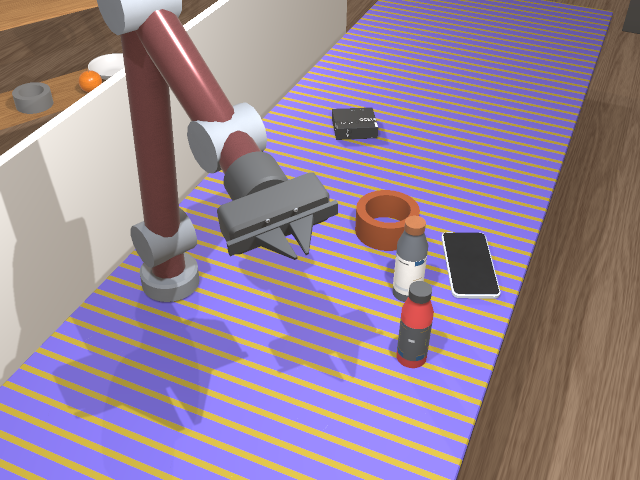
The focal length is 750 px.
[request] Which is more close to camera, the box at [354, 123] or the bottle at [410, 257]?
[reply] the bottle
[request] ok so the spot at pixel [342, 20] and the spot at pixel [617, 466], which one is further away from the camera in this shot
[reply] the spot at pixel [342, 20]
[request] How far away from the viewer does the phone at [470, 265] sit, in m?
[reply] 1.20 m
